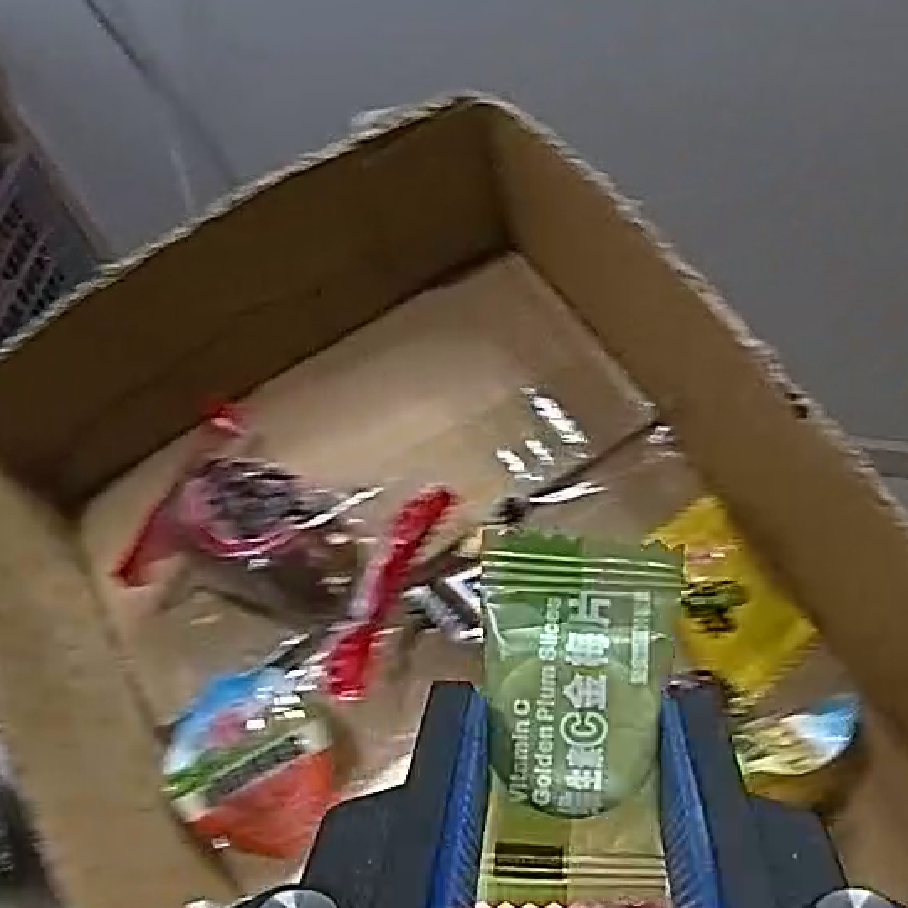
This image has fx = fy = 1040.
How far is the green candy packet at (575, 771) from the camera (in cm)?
12.4
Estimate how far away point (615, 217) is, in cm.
22.9
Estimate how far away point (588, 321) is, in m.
0.275
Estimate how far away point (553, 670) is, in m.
0.118
